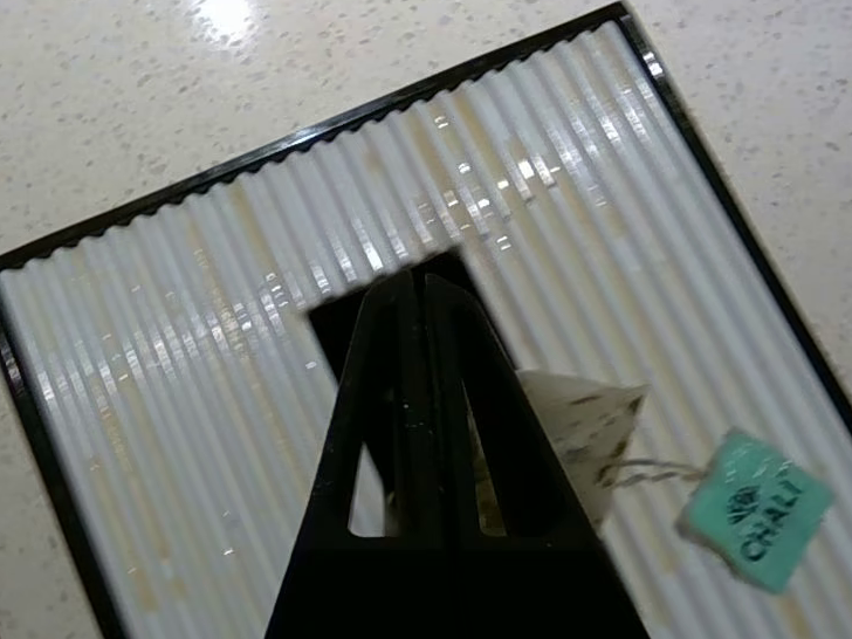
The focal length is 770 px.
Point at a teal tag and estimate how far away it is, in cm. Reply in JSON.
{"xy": [760, 502], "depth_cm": 12.5}
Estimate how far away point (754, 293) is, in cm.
13.4
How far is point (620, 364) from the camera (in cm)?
13.1
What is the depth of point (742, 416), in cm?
12.9
